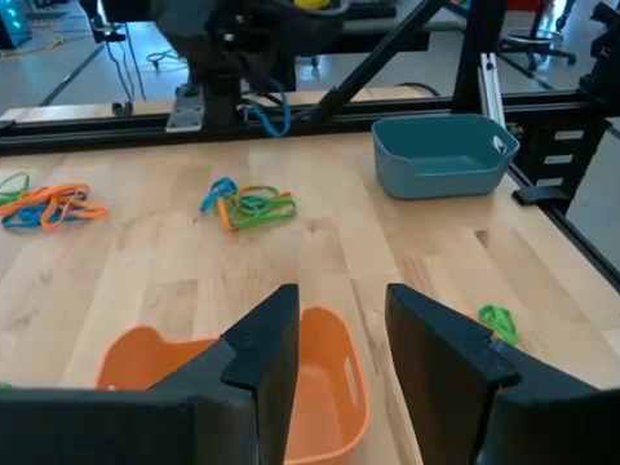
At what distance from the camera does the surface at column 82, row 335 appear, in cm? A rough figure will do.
34 cm, roughly.
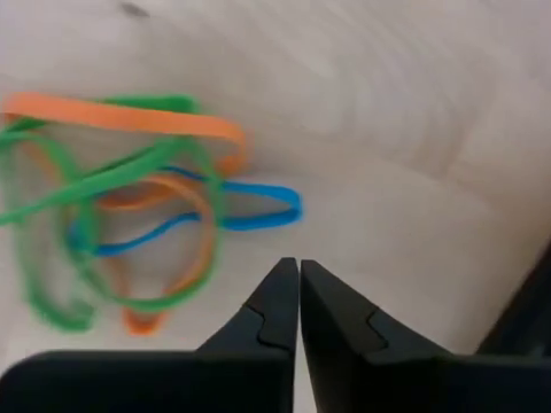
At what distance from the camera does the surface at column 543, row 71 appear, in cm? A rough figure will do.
14 cm, roughly.
